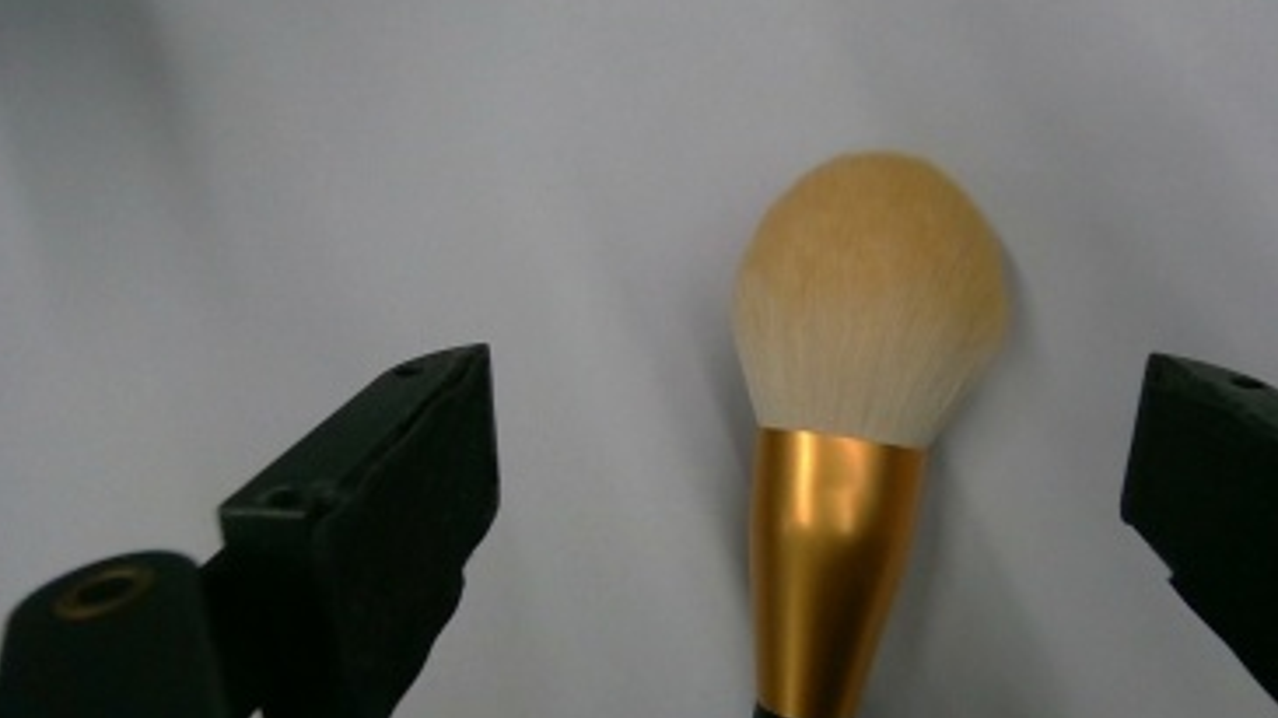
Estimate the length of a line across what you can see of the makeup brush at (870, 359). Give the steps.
Actual size ≈ 8.6 cm
Opposite edges: (870, 155), (870, 663)
Size in pixels = 663 - 155 = 508 px
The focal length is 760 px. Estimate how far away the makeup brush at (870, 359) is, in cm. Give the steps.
Distance from the camera = focal length * actual size / size in pixels = 760 * 8.6 / 508 = 12.9 cm
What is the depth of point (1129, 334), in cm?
14.7
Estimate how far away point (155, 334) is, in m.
0.167
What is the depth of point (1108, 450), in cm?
14.3
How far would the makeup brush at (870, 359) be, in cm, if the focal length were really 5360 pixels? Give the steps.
Distance from the camera = focal length * actual size / size in pixels = 5360 * 8.6 / 508 = 90.7 cm
